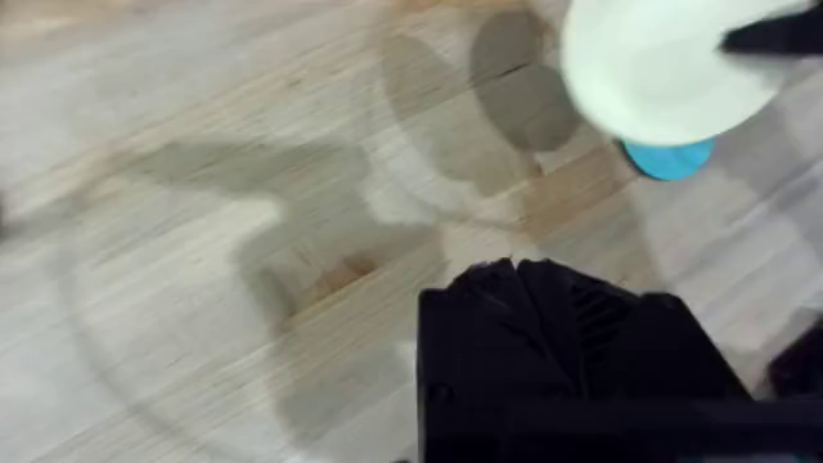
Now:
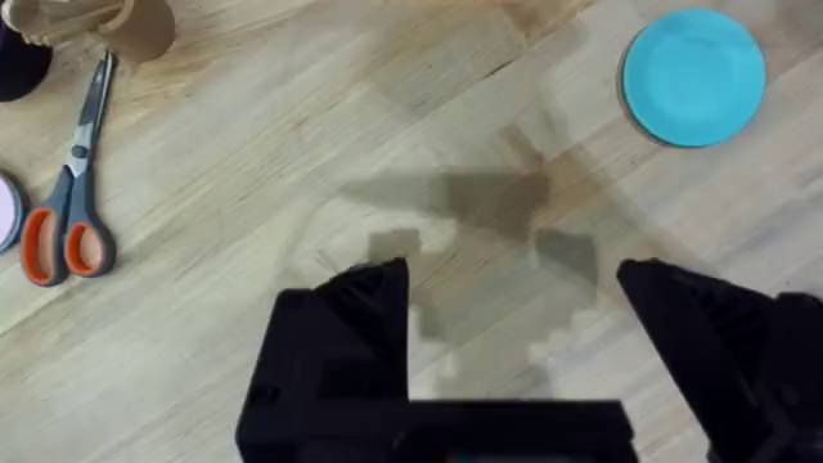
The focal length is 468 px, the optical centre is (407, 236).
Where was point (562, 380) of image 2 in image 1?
hidden
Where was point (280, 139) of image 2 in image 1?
[266, 99]
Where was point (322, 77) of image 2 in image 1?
[325, 35]
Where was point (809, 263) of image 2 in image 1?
[725, 290]
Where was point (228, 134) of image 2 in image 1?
[195, 79]
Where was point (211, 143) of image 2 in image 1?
[169, 86]
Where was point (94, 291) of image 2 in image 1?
out of view
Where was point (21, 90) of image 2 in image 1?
out of view
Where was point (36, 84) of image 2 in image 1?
out of view
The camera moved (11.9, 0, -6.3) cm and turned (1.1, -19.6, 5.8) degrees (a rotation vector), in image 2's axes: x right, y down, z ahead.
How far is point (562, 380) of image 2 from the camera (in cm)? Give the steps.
In image 1: hidden, so can't triangulate
Estimated depth ~ 39.9 cm
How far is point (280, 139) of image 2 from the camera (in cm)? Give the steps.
In image 1: (266, 99)
Lens distortion: small
With the camera's turn undone = (266, 99) rotated by (-1.1, 19.6, -5.8) degrees = (418, 121)
Shift in x = 418 - 280 = 138 px
Pixels from centre = 418 - 407 = 11 px
Depth = (focal length * move right - pixels from centre * move ahead) / shift = (468 * 11.9 - 11 * (-6.3)) / 138 = (5569.2 - (-69.3)) / 138 = 5638.5 / 138 = 40.9 cm
